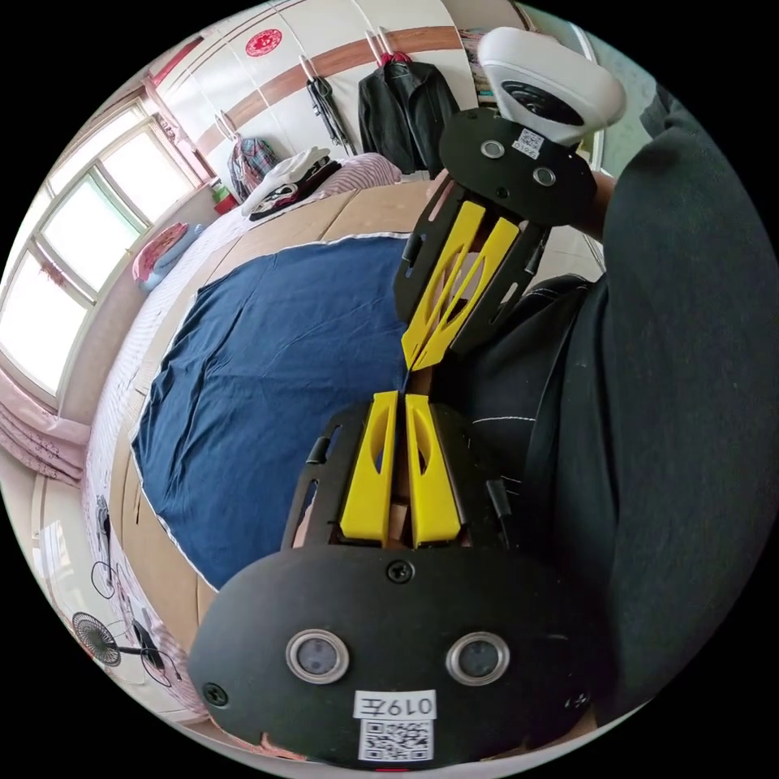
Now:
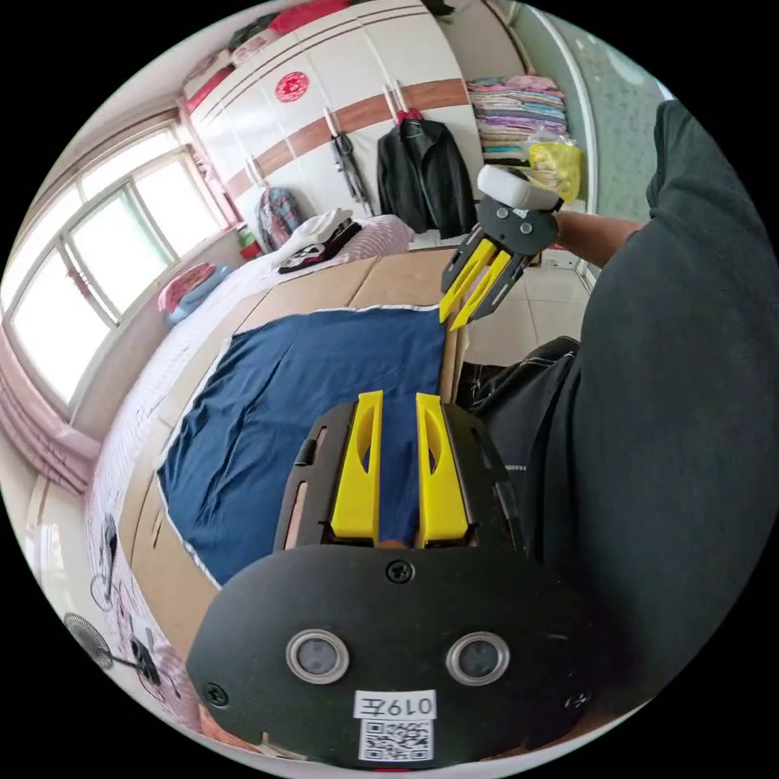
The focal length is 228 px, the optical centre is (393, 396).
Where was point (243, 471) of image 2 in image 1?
[203, 433]
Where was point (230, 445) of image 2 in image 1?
[192, 405]
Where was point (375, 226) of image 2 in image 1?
[355, 164]
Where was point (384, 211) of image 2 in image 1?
[366, 150]
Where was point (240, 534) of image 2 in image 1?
[205, 504]
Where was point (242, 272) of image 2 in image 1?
[215, 226]
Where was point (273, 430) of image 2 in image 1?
[231, 384]
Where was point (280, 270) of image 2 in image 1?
[251, 217]
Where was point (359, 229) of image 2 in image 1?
[338, 167]
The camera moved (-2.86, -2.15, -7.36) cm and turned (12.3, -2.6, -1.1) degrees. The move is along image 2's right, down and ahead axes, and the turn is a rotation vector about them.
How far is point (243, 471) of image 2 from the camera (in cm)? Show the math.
Match in image 1: (203, 433)
Lens distortion: too large to triangulate
Estimated depth ≈ 42.2 cm
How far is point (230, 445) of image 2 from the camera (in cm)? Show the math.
Match in image 1: (192, 405)
Lens distortion: too large to triangulate
Estimated depth ≈ 47.3 cm
